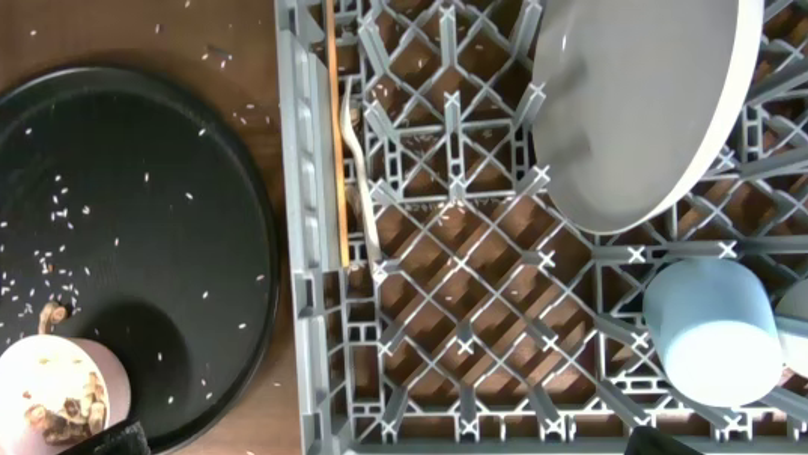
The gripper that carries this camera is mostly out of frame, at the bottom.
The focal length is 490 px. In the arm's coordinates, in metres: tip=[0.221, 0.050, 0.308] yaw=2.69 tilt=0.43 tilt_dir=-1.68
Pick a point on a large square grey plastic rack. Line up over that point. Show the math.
Large square grey plastic rack: at (474, 287)
Where the gripper would land: (438, 304)
Error right in the image ≈ 0.030 m
Error up in the image ≈ 0.014 m
Image right, in the arm's axes = (cos(yaw), sin(yaw)) = (cos(2.69), sin(2.69)) = (-0.900, 0.436)
Image up, in the arm's axes = (-sin(yaw), cos(yaw)) = (-0.436, -0.900)
Move = error right × image right + error up × image up = 0.030 × (-0.900, 0.436) + 0.014 × (-0.436, -0.900) = (-0.033, 0.000) m
Goal = tip + move = (0.221, 0.050) + (-0.033, 0.000) = (0.188, 0.050) m
Length of the move = √((-0.033)² + 0.000²) = 0.033 m
Lined up to begin with (within 0.02 m)? 0.033 ≥ 0.02, so no
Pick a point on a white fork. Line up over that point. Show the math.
White fork: at (369, 220)
Where the gripper would land: (438, 304)
Error right in the image ≈ -0.055 m
Error up in the image ≈ 0.068 m
Image right, in the arm's axes = (cos(yaw), sin(yaw)) = (cos(2.69), sin(2.69)) = (-0.900, 0.436)
Image up, in the arm's axes = (-sin(yaw), cos(yaw)) = (-0.436, -0.900)
Move = error right × image right + error up × image up = -0.055 × (-0.900, 0.436) + 0.068 × (-0.436, -0.900) = (0.020, -0.085) m
Goal = tip + move = (0.221, 0.050) + (0.020, -0.085) = (0.241, -0.035) m
Length of the move = √(0.020² + (-0.085)²) = 0.087 m
Lined up to begin with (within 0.02 m)? 0.087 ≥ 0.02, so no
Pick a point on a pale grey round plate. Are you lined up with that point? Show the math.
Pale grey round plate: at (631, 104)
Where the gripper would land: (438, 304)
Error right in the image ≈ 0.116 m
Error up in the image ≈ 0.129 m
Image right, in the arm's axes = (cos(yaw), sin(yaw)) = (cos(2.69), sin(2.69)) = (-0.900, 0.436)
Image up, in the arm's axes = (-sin(yaw), cos(yaw)) = (-0.436, -0.900)
Move = error right × image right + error up × image up = 0.116 × (-0.900, 0.436) + 0.129 × (-0.436, -0.900) = (-0.161, -0.066) m
Goal = tip + move = (0.221, 0.050) + (-0.161, -0.066) = (0.060, -0.016) m
Length of the move = √((-0.161)² + (-0.066)²) = 0.174 m
Lined up (within 0.02 m)? 0.174 ≥ 0.02, so no
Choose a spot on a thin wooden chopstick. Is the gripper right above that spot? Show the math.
Thin wooden chopstick: at (339, 151)
Where the gripper would land: (438, 304)
Error right in the image ≈ -0.080 m
Error up in the image ≈ 0.124 m
Image right, in the arm's axes = (cos(yaw), sin(yaw)) = (cos(2.69), sin(2.69)) = (-0.900, 0.436)
Image up, in the arm's axes = (-sin(yaw), cos(yaw)) = (-0.436, -0.900)
Move = error right × image right + error up × image up = -0.080 × (-0.900, 0.436) + 0.124 × (-0.436, -0.900) = (0.018, -0.146) m
Goal = tip + move = (0.221, 0.050) + (0.018, -0.146) = (0.239, -0.096) m
Length of the move = √(0.018² + (-0.146)²) = 0.147 m
Lined up (within 0.02 m)? 0.147 ≥ 0.02, so no
